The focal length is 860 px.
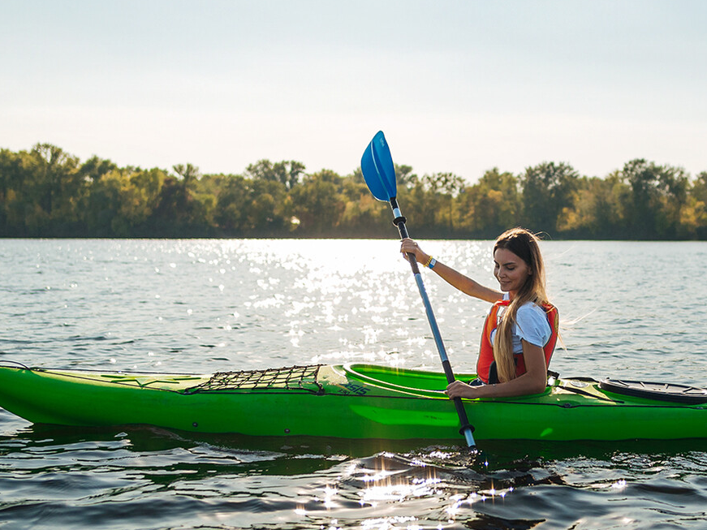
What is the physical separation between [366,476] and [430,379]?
1252 mm

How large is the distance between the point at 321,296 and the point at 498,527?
57.1ft

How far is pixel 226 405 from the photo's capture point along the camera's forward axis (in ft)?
19.7

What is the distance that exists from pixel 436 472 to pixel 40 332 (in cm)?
924

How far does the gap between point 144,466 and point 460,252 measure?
52395 millimetres

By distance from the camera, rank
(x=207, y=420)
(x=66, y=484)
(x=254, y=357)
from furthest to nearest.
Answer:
(x=254, y=357), (x=207, y=420), (x=66, y=484)

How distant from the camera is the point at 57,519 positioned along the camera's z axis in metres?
4.49

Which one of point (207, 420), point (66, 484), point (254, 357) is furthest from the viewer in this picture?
point (254, 357)

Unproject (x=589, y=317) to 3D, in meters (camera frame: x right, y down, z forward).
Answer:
(4.36, 0.98, 15.56)

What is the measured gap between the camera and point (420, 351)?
37.9 feet

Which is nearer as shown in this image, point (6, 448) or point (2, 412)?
point (6, 448)

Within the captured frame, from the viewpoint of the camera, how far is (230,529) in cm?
429

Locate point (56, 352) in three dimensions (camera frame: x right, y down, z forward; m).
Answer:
(-3.53, 1.05, 10.86)

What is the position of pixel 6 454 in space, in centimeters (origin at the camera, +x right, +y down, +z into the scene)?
(-218, 121, 579)

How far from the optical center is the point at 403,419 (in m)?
5.72

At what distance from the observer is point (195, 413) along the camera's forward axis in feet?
19.9

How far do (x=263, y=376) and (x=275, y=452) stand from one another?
747mm

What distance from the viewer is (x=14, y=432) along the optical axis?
6.42m

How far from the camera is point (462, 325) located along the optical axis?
46.6 ft

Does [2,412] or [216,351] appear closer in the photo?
[2,412]

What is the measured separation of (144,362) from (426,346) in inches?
156

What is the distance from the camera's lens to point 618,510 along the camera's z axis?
4464mm

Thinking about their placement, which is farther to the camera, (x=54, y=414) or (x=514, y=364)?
(x=54, y=414)
